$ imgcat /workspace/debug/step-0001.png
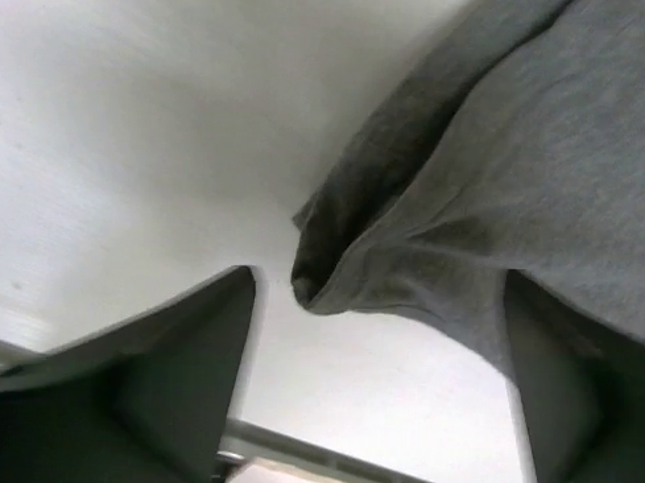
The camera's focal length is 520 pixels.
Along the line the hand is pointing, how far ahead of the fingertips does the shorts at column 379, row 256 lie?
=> 0.7in
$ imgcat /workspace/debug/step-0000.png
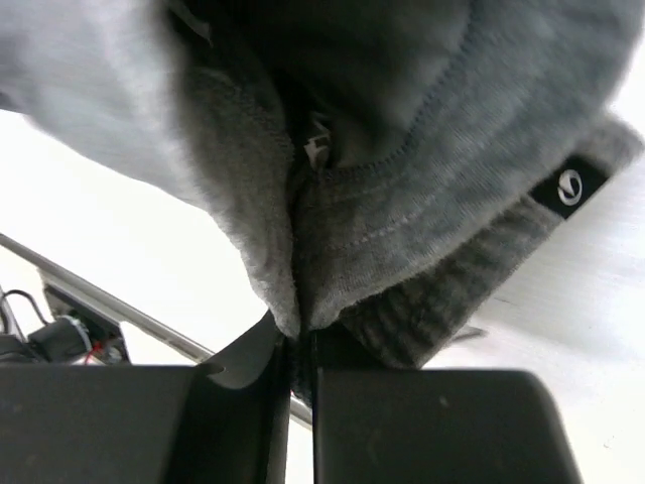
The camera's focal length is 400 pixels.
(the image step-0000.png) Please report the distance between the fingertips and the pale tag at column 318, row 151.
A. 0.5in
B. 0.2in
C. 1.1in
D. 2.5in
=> D. 2.5in
